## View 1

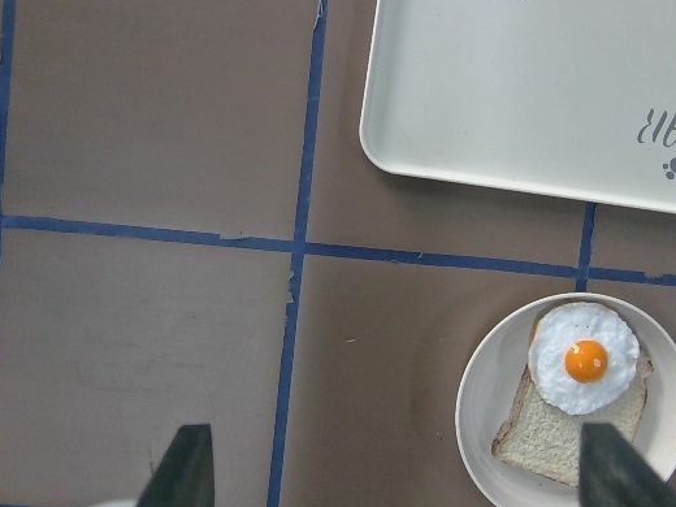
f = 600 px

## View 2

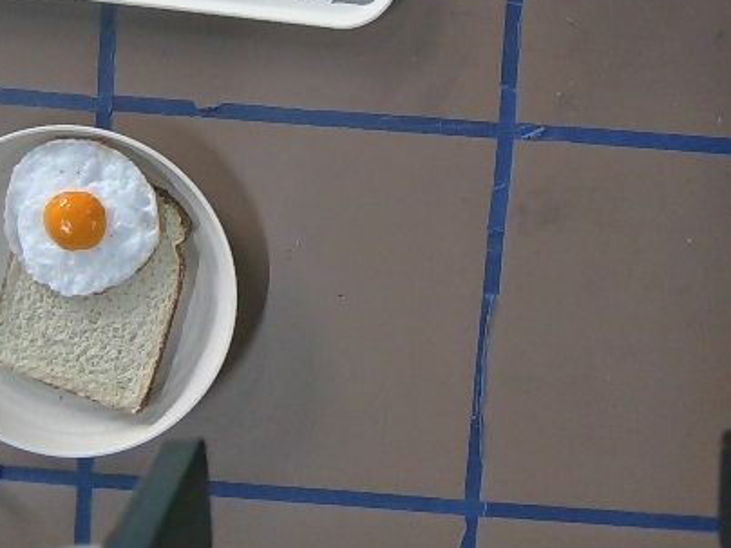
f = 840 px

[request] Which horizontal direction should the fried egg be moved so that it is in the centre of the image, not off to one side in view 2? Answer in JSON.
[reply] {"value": "right"}
